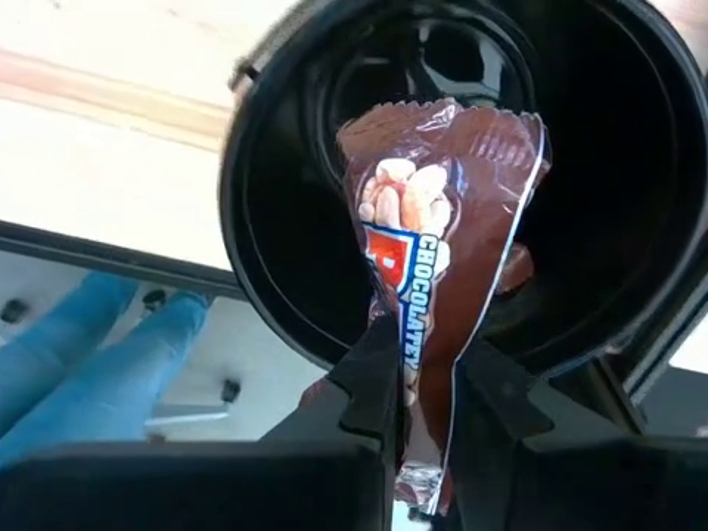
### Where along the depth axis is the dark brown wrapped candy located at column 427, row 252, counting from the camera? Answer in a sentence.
From the viewpoint of this photo, the dark brown wrapped candy located at column 427, row 252 is 86mm away.

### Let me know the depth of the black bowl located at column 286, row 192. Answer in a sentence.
The camera sees the black bowl located at column 286, row 192 at a depth of 183mm.

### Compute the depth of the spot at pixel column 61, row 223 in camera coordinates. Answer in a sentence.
The spot at pixel column 61, row 223 is at a depth of 280mm.

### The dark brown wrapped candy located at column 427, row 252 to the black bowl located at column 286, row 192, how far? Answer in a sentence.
Measured in 3D, the distance from the dark brown wrapped candy located at column 427, row 252 to the black bowl located at column 286, row 192 is 107mm.

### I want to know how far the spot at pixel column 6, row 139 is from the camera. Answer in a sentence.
The z-distance from the camera to the spot at pixel column 6, row 139 is 254mm.

